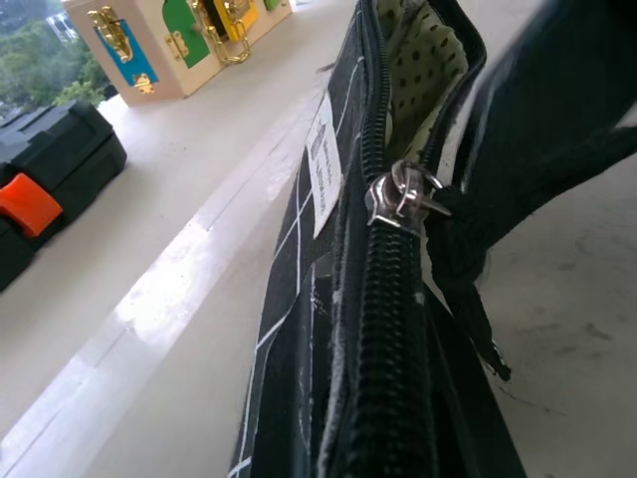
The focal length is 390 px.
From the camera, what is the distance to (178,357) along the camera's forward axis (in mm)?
169

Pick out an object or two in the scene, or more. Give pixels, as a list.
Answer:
- grid pouch (300, 250)

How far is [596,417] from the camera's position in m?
0.112

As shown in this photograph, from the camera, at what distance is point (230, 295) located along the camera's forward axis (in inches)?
7.40

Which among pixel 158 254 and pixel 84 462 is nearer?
pixel 84 462

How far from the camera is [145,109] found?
0.426 metres

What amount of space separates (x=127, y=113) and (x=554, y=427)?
46.9cm

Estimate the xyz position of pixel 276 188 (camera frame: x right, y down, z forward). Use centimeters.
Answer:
(-2.6, -3.3, 24.3)

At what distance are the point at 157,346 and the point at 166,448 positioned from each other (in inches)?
1.93

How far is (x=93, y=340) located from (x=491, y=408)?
190 millimetres

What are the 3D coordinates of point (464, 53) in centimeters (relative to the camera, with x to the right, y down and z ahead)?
(4.5, -5.8, 12.0)

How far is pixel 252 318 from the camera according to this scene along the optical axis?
0.574 feet

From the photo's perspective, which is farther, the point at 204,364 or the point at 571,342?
the point at 204,364

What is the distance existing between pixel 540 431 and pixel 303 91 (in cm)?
30.7

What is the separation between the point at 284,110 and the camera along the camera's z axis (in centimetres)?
32.4

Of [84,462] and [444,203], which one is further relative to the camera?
[84,462]

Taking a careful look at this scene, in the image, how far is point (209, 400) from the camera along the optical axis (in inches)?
5.92

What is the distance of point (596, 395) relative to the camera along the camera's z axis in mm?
116
